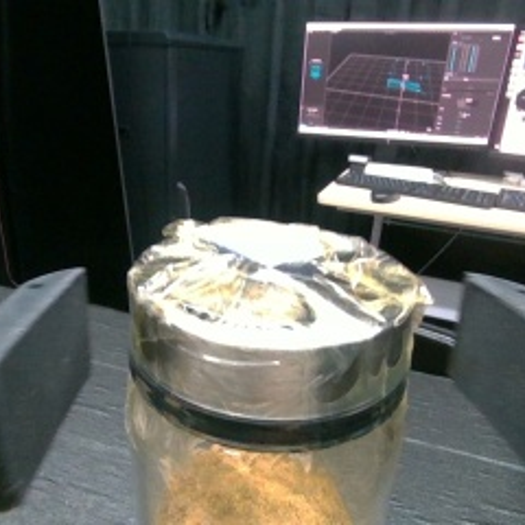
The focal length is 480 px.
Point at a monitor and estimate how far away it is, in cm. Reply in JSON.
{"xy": [403, 82], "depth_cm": 164.0}
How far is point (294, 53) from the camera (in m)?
1.949
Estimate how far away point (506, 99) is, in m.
1.542
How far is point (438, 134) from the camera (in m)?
1.657
